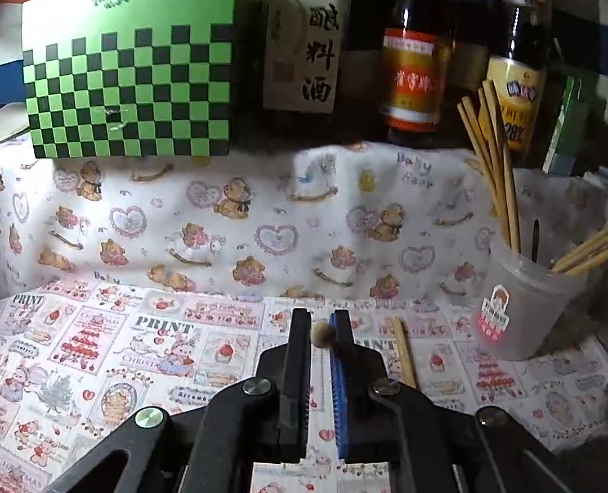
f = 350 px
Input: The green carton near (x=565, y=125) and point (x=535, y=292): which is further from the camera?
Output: green carton near (x=565, y=125)
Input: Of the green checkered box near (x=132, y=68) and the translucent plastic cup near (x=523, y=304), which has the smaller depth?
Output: green checkered box
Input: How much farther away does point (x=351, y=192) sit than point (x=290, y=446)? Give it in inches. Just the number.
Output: 8.3
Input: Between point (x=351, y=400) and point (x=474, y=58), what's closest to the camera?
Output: point (x=351, y=400)
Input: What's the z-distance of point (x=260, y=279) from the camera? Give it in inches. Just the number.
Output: 12.6
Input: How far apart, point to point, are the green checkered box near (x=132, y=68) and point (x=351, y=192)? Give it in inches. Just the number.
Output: 7.6
